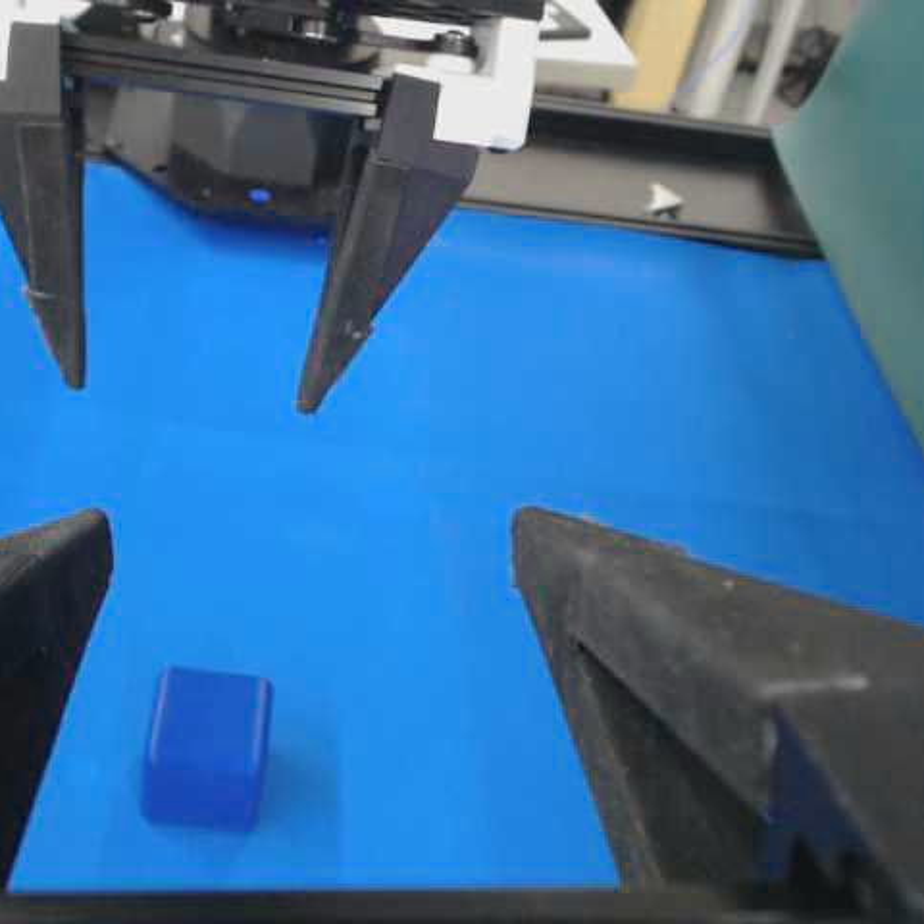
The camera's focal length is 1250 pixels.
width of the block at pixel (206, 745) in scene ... 3.8 cm.
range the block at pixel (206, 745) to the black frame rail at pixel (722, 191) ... 61.9 cm.
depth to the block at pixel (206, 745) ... 40.5 cm.
